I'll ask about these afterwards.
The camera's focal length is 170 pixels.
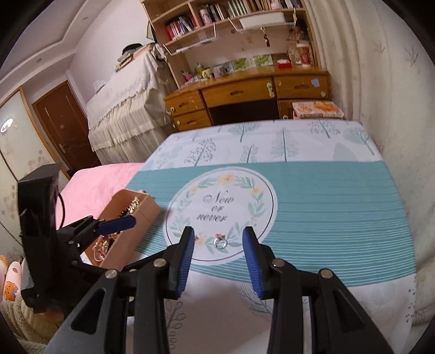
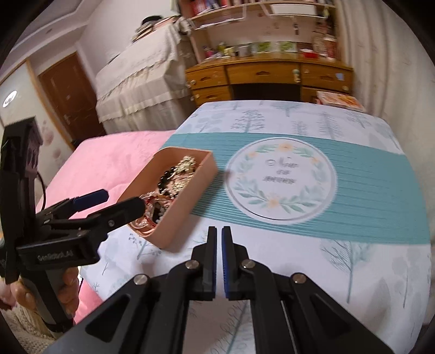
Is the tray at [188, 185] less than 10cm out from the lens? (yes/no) No
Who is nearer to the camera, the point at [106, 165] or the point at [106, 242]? The point at [106, 242]
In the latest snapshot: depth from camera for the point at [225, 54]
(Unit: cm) 110.9cm
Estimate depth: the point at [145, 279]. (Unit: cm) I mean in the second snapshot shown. 6.3cm
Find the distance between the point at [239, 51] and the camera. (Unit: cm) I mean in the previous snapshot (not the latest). 109.3cm
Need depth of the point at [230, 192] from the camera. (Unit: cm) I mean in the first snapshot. 29.8cm
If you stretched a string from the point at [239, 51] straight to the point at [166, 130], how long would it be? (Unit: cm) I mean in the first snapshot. 98.3cm
